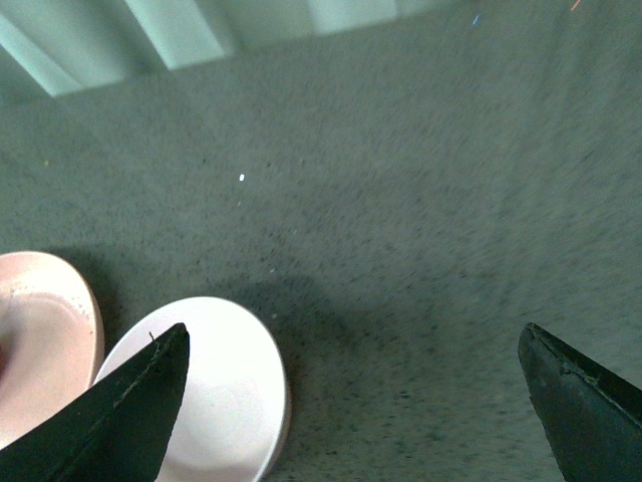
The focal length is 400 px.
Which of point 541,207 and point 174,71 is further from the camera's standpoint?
point 174,71

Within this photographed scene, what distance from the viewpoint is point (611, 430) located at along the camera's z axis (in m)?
0.072

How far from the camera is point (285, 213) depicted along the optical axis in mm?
325

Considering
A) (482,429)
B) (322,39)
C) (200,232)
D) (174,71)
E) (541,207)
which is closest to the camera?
(482,429)

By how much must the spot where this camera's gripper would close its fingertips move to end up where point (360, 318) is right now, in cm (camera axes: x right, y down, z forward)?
(1.8, 2.6, 16.4)

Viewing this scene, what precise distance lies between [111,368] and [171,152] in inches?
9.22

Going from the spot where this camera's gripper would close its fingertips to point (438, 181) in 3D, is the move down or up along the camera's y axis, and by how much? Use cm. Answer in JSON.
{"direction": "up", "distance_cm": 7.2}

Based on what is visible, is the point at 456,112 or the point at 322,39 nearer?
the point at 456,112

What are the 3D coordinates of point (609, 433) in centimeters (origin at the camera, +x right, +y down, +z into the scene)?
(5.3, 3.4, 7.3)

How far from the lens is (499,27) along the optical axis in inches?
15.00

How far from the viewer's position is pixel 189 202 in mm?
359

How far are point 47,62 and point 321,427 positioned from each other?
0.525 meters

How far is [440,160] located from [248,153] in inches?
6.85

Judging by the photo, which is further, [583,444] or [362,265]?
[362,265]

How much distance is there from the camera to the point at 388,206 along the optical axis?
11.98 inches

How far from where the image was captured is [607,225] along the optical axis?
0.839 ft

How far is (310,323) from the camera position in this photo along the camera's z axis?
0.271 m

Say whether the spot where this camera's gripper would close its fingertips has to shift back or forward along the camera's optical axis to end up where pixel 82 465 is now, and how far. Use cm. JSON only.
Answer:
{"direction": "back", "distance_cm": 3.8}

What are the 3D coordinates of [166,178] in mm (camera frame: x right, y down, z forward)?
(-149, -65, 383)

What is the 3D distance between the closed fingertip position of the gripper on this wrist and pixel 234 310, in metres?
0.150

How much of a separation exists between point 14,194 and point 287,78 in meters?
0.321

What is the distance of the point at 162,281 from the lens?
320mm

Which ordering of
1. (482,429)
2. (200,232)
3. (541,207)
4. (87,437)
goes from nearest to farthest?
(87,437) < (482,429) < (541,207) < (200,232)

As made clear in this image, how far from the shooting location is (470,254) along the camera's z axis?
268 millimetres

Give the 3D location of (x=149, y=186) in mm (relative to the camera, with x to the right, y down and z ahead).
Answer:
(-165, -57, 383)

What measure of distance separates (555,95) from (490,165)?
0.291 feet

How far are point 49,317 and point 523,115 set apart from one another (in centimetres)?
41.6
